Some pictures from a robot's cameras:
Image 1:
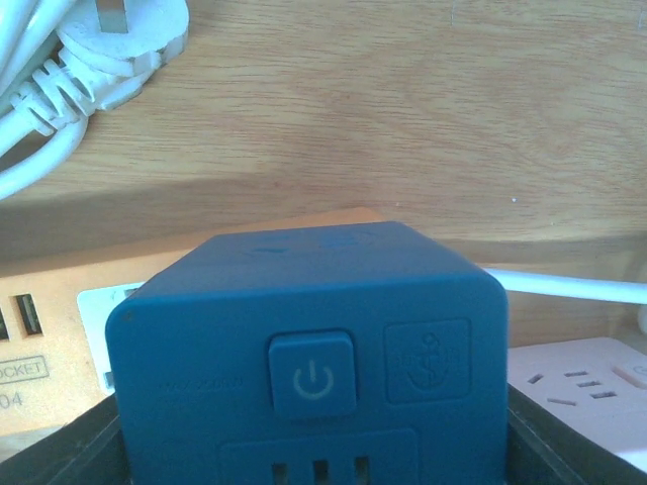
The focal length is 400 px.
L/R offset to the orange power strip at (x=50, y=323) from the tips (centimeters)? left 7.9 cm
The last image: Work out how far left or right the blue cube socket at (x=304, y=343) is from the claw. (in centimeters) left 0.3 cm
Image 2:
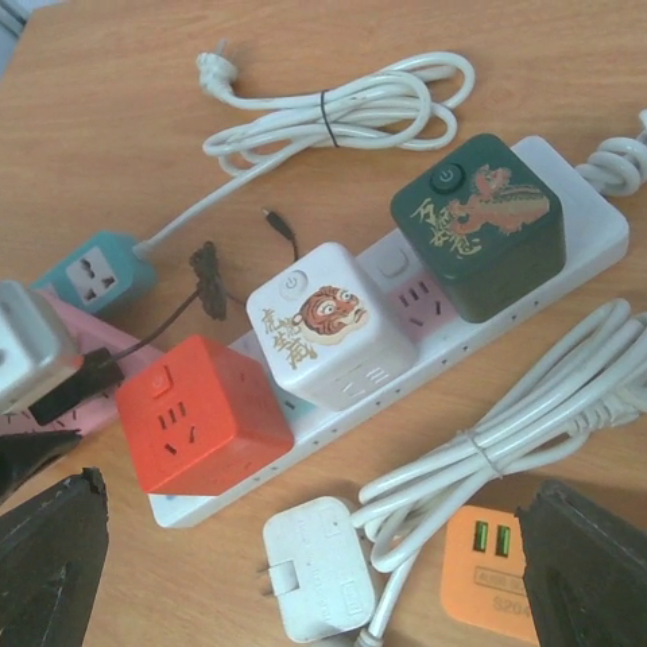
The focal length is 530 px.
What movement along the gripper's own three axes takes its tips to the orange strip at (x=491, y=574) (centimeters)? right 7.6 cm, down 12.4 cm and forward 8.5 cm
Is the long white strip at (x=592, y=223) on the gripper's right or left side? right
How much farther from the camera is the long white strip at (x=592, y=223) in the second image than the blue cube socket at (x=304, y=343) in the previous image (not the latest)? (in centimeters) 19.5 cm
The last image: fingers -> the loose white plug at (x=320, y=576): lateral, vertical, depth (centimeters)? right 0.3 cm, down 16.5 cm and forward 11.6 cm
